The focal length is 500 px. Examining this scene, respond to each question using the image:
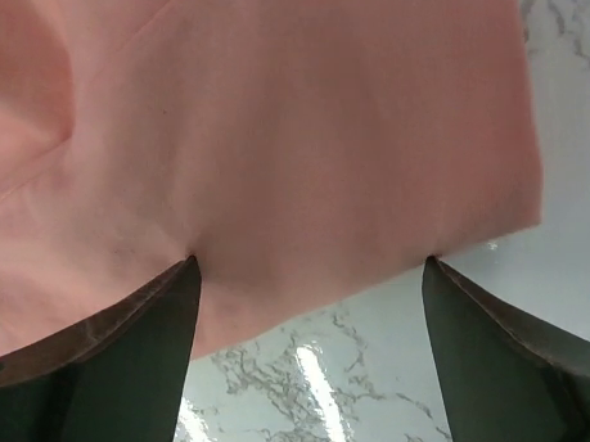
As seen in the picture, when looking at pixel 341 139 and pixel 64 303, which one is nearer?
pixel 341 139

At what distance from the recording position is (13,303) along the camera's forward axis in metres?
0.175

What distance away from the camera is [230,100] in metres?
0.135

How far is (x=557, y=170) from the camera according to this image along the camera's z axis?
0.134 meters

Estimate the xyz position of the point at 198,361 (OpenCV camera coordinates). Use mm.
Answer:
(-35, 51, 185)

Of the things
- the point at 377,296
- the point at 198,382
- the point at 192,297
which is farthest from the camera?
the point at 198,382

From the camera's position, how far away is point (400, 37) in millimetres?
123

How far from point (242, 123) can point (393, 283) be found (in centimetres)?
6.8

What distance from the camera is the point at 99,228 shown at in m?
0.154

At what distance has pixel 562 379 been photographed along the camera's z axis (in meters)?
0.066

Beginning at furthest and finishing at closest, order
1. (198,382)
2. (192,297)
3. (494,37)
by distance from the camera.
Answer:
(198,382) > (192,297) > (494,37)

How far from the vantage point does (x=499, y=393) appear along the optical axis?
0.088 metres

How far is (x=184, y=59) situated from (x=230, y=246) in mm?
56

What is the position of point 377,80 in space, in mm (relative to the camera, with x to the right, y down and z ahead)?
(21, -37, 129)

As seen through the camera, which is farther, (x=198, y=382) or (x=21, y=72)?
(x=198, y=382)

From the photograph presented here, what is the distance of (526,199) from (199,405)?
13.9cm

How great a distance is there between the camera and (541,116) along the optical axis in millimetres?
128

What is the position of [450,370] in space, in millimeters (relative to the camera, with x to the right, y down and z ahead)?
(37, 36, 120)

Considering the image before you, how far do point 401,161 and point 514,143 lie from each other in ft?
0.100

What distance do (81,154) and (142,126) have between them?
0.85 inches

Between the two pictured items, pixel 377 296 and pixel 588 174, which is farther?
pixel 377 296

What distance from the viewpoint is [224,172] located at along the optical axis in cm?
14.4

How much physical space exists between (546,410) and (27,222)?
5.87 inches
